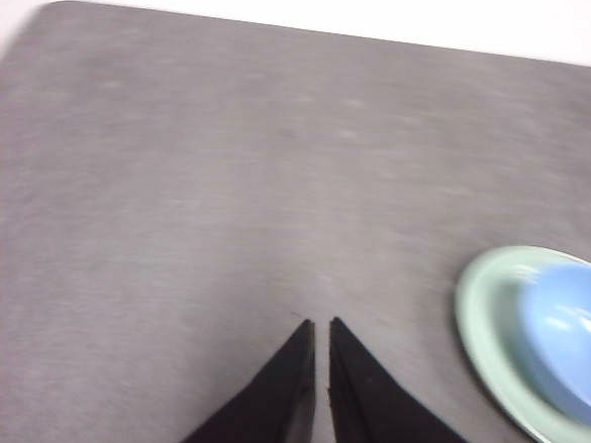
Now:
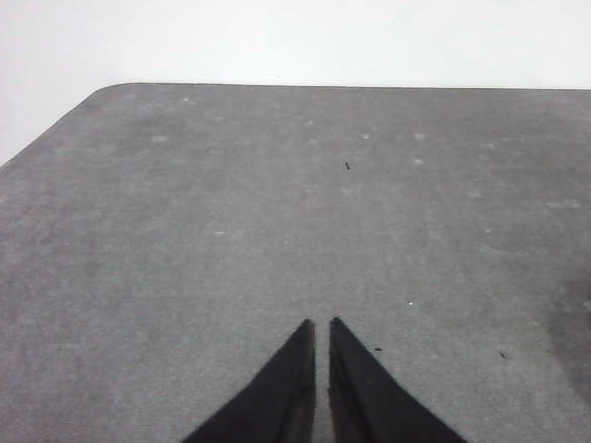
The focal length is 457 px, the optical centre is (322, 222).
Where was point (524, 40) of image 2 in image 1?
[463, 6]
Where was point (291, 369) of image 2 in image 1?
on the gripper
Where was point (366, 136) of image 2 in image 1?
[304, 98]
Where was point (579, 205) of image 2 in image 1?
[467, 191]
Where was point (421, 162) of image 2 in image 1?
[352, 136]
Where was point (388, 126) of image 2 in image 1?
[328, 88]
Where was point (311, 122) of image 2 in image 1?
[258, 75]
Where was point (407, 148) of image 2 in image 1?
[342, 117]
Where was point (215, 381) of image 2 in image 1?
[181, 338]
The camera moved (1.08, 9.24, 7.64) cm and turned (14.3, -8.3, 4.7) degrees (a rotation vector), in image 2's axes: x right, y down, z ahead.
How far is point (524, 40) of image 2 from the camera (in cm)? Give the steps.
In image 1: (463, 6)
Lens distortion: small
Corrected for the turn = (463, 6) rotated by (-14.3, 8.3, -4.7) degrees = (510, 113)
Shift in y = 113 - 40 = 73 px
Pixels from centre = 113 - 222 = -109 px
Depth = (focal length · move down - pixels from centre · move ahead) / shift = (457 · 9.24 - (-109) · 7.64) / 73 = (4222.68 - (-832.76)) / 73 = 5055.44 / 73 = 69.3 cm
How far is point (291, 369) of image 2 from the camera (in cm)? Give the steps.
In image 1: it moves with the camera, so can't triangulate
Depth by eye ≈ 9.3 cm
